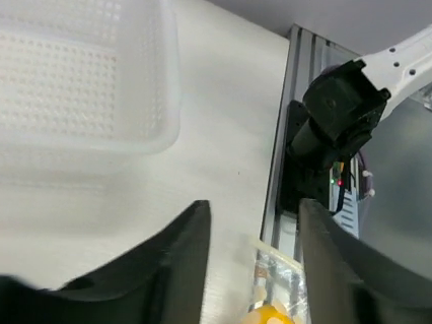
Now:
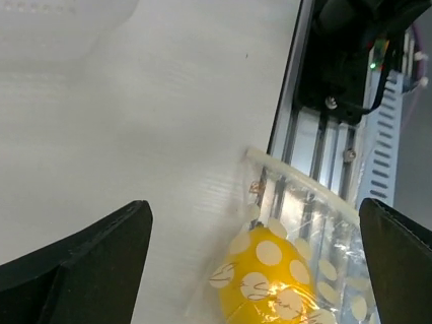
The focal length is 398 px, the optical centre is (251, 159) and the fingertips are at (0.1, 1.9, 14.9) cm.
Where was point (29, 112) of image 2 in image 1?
[76, 212]
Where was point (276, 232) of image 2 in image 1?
[279, 310]
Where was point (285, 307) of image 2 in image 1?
out of view
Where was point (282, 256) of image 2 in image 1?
out of view
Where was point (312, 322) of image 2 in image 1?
out of view
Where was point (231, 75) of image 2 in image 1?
[228, 186]
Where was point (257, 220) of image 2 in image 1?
[264, 300]
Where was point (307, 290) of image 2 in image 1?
out of view
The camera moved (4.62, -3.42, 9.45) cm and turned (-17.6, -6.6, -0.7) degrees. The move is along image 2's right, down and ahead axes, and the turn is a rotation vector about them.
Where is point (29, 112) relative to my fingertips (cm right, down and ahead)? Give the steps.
Same point in image 1: (76, 212)
Lens distortion: small
With the camera's turn undone = (76, 212) rotated by (17.6, 6.6, 0.7) degrees = (128, 87)
Parallax in x = 128 - 29 = 99 px
Pixels from centre = 128 - 251 = -123 px
Depth = (focal length * move right - pixels from centre * move ahead) / parallax = (398 * 4.62 - (-123) * 9.45) / 99 = (1838.76 - (-1162.35)) / 99 = 3001.11 / 99 = 30.3 cm
Right of the camera ≈ -17.1 cm
Down from the camera ≈ -3.6 cm
Offset = (right, down, depth) - fingertips = (-17.1, -3.6, 30.3) - (0.1, 1.9, 14.9) = (-17.2, -5.5, 15.4) cm
Between the fingers? no
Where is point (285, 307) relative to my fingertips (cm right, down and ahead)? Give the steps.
Same point in image 1: out of view, so can't triangulate
Depth ≈ 25.3 cm
Right of the camera = (x - centre x) * depth / focal length = (285 - 251) * 25.3 / 398 = 2.2 cm
Down from the camera = (y - centre y) * depth / focal length = (307 - 159) * 25.3 / 398 = 9.4 cm
Offset = (right, down, depth) - fingertips = (2.2, 9.4, 25.3) - (0.1, 1.9, 14.9) = (2.1, 7.5, 10.4) cm
Between the fingers? no
